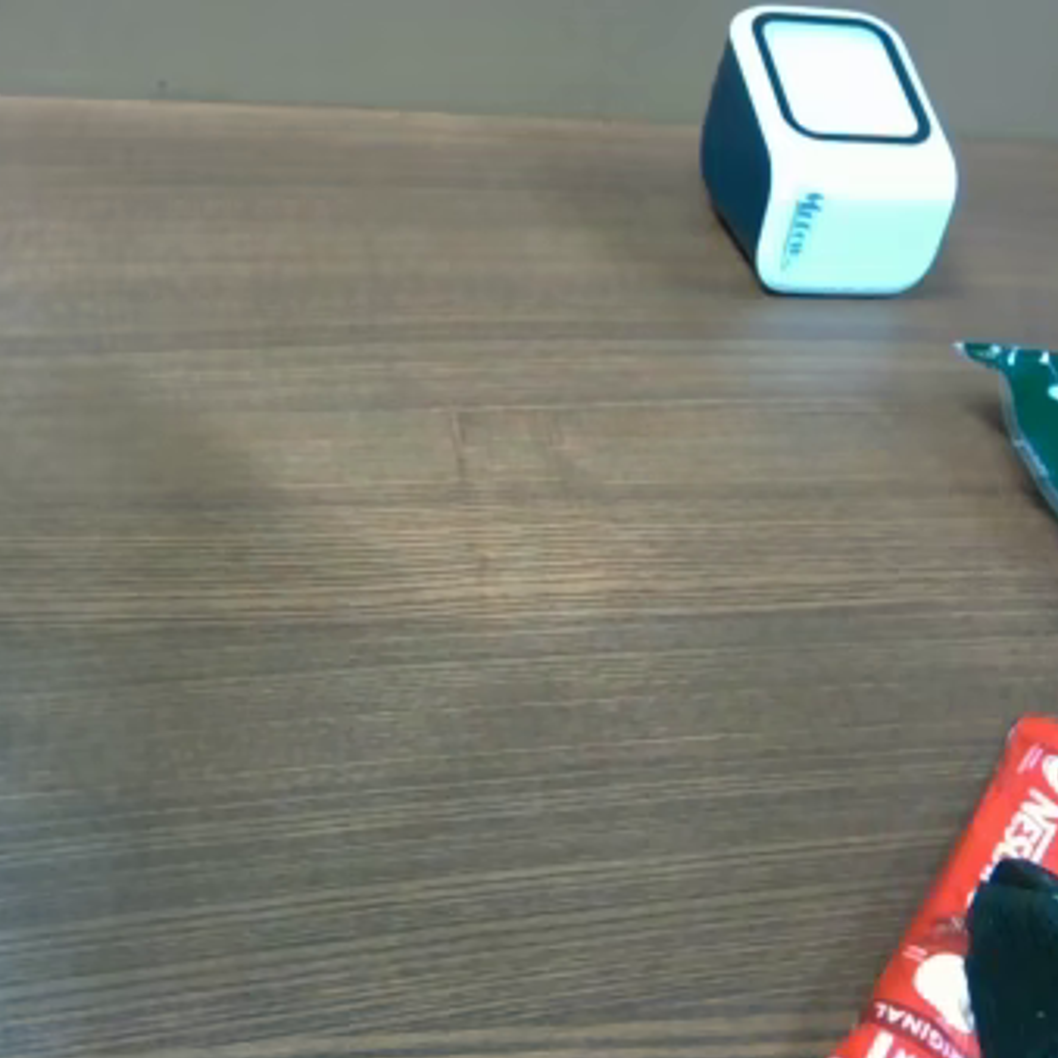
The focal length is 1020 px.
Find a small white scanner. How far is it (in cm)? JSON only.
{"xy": [828, 160], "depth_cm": 43.1}
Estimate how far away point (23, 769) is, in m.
0.254
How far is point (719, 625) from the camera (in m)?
0.314
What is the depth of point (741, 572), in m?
0.331
